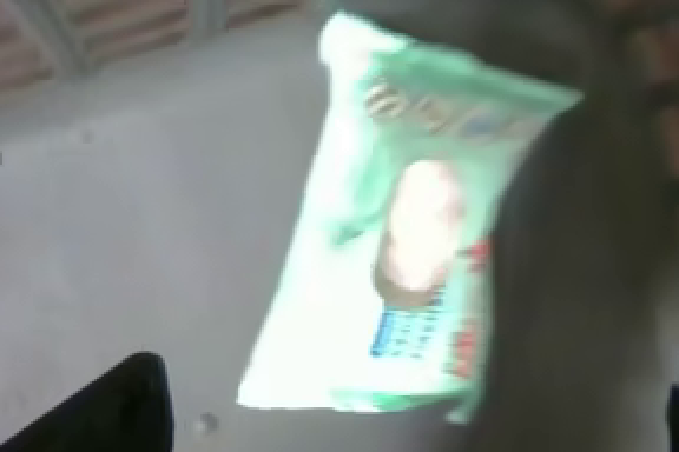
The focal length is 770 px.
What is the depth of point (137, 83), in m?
0.23
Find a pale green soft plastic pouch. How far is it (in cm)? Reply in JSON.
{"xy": [371, 347], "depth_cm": 23.7}
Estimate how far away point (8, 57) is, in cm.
17.4
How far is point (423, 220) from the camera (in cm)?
23.7
